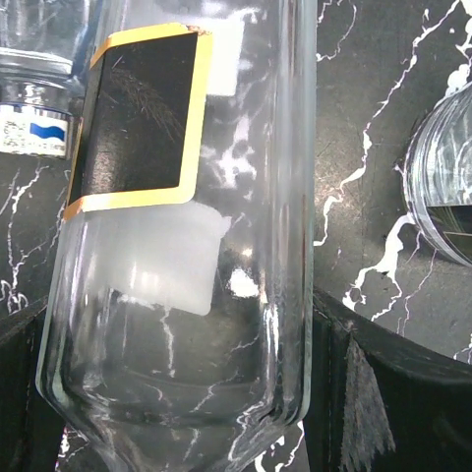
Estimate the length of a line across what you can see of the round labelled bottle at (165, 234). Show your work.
Actual size ≈ 6.3 cm
Edge pixels: (61, 232), (311, 237)
Size in pixels = √((311 − 61)² + (237 − 232)²) = 250 px
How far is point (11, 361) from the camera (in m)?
0.090
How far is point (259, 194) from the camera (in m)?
0.102
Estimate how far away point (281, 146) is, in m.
0.107
